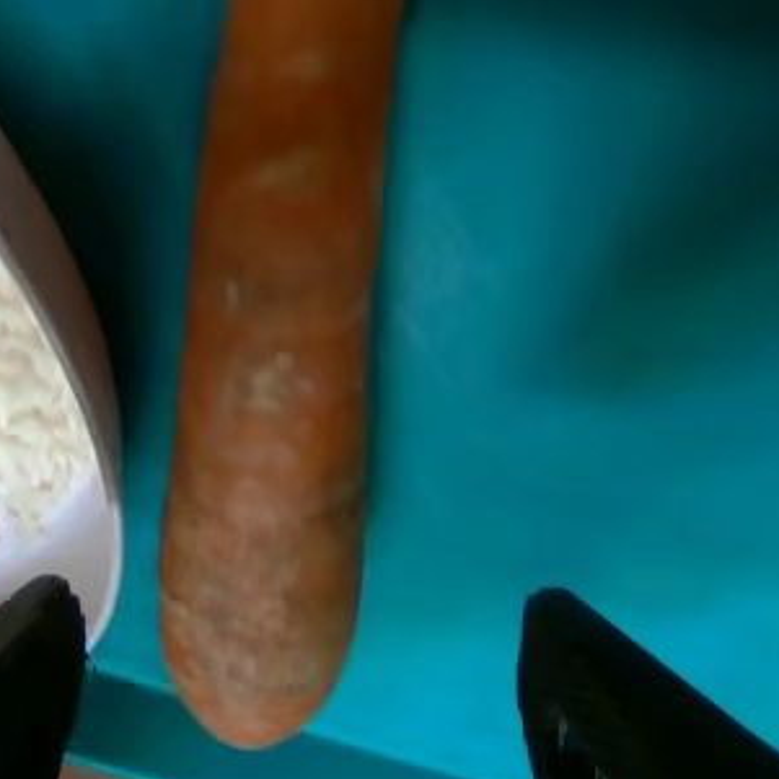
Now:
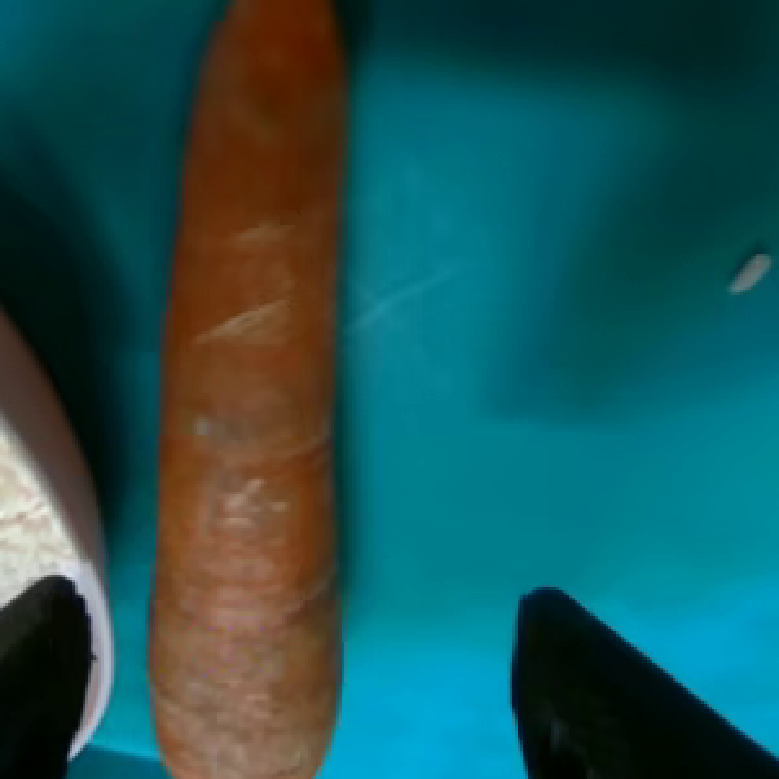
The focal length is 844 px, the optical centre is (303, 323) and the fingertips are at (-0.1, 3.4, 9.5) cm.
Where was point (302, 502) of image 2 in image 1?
[332, 387]
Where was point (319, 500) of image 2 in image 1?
[350, 388]
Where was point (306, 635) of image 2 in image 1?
[327, 540]
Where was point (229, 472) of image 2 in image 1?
[256, 345]
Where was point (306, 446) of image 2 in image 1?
[339, 321]
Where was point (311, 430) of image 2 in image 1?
[345, 304]
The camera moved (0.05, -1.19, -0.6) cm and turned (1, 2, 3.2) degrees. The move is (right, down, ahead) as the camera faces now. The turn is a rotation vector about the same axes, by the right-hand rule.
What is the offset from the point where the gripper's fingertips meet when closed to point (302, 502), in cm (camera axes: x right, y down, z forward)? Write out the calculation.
In image 1: (332, 387)
Lens distortion: small
With the camera's turn undone = (332, 387) rotated by (-1, -2, -3.2) degrees = (307, 401)
Parallax in y = 401 − 502 = -101 px
Pixels from centre = 401 − 323 = 78 px
Depth = (focal length × move down − pixels from centre × move ahead) / parallax = (844 × (-1.19) − 78 × (-0.6)) / (-101) = (-1004.36 − (-46.8)) / (-101) = -957.56 / (-101) = 9.5 cm
Right of the camera = (x − centre x) × depth / focal length = (302 − 303) × 9.5 / 844 = 0.0 cm
Down from the camera = (y − centre y) × depth / focal length = (502 − 323) × 9.5 / 844 = 2.0 cm
Offset = (right, down, depth) − fingertips = (0.0, 2.0, 9.5) − (-0.1, 3.4, 9.5) = (0.1, -1.4, 0.0) cm
If I closed now, would that point be between the fingertips? maybe
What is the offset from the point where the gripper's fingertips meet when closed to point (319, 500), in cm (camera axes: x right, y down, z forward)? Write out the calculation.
In image 1: (350, 388)
Lens distortion: small
With the camera's turn undone = (350, 388) rotated by (-1, -2, -3.2) degrees = (325, 401)
Parallax in y = 401 − 500 = -99 px
Pixels from centre = 401 − 323 = 78 px
Depth = (focal length × move down − pixels from centre × move ahead) / parallax = (844 × (-1.19) − 78 × (-0.6)) / (-99) = (-1004.36 − (-46.8)) / (-99) = -957.56 / (-99) = 9.7 cm
Right of the camera = (x − centre x) × depth / focal length = (319 − 303) × 9.7 / 844 = 0.2 cm
Down from the camera = (y − centre y) × depth / focal length = (500 − 323) × 9.7 / 844 = 2.0 cm
Offset = (right, down, depth) − fingertips = (0.2, 2.0, 9.7) − (-0.1, 3.4, 9.5) = (0.3, -1.4, 0.2) cm
If I closed now, would that point be between the fingertips? maybe
